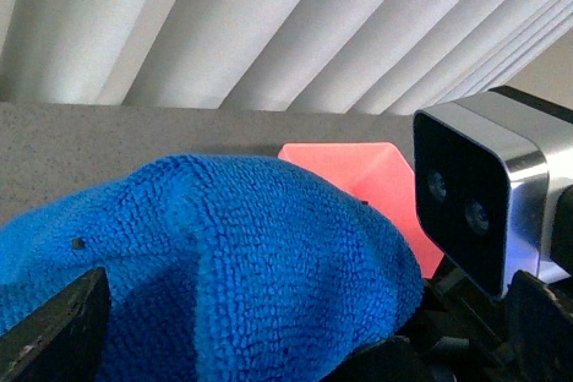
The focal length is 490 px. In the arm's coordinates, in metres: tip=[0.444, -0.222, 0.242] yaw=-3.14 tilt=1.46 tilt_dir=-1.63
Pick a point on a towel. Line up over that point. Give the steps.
Towel: pixel (254, 274)
Where the gripper would land: (292, 299)
Offset right in the picture ≈ -0.010 m
Offset up in the picture ≈ 0.002 m
Picture right, in the arm's axes = (cos(yaw), sin(yaw)) = (cos(-3.14), sin(-3.14)) = (-1.000, -0.002)
Picture up, in the arm's axes = (-sin(yaw), cos(yaw)) = (0.002, -1.000)
Move = offset right × picture right + offset up × picture up = -0.010 × (-1.000, -0.002) + 0.002 × (0.002, -1.000) = (0.010, -0.002) m
Goal = tip + move = (0.444, -0.222) + (0.010, -0.002) = (0.454, -0.224) m
Length of the move = √(0.010² + (-0.002)²) = 0.010 m
Lined up before the move (within 0.02 m)? 0.010 < 0.02, so yes
